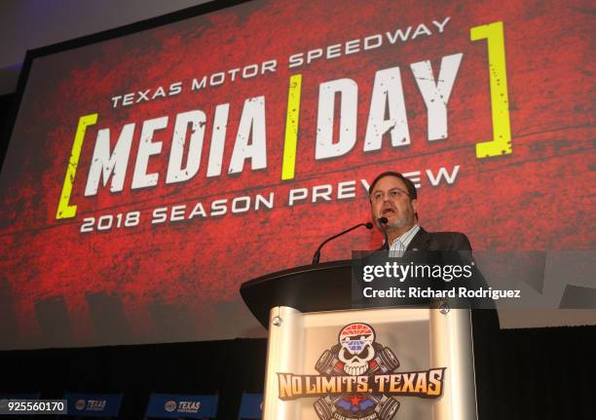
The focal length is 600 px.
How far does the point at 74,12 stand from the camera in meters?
4.25

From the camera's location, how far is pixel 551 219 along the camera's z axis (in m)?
2.12

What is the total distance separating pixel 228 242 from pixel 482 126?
3.83 ft

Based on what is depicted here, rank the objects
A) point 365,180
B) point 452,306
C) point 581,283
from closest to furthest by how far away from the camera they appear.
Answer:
point 452,306
point 581,283
point 365,180

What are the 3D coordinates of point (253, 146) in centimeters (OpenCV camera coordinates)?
(-21, -30, 285)

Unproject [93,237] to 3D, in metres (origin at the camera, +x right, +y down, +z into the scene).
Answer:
(-1.00, 0.13, 2.93)

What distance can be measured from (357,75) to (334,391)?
6.51 feet

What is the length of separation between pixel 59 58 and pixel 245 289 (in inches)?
127

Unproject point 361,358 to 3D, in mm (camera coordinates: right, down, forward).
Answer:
(115, 268, 1083)

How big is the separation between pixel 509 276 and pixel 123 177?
1.95 m

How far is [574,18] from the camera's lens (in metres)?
2.46

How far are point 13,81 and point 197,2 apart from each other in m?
1.96

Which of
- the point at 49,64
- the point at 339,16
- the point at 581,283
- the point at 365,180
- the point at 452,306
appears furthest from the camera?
the point at 49,64

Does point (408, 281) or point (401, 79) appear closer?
point (408, 281)

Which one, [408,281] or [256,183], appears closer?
[408,281]

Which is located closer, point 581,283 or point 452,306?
point 452,306

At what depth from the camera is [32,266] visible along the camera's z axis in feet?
9.83

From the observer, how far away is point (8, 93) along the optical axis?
495cm

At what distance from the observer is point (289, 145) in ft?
9.07

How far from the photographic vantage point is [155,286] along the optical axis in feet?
8.71

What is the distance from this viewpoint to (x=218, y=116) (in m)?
3.04

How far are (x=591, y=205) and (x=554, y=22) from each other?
2.85ft

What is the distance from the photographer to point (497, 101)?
2.42 m
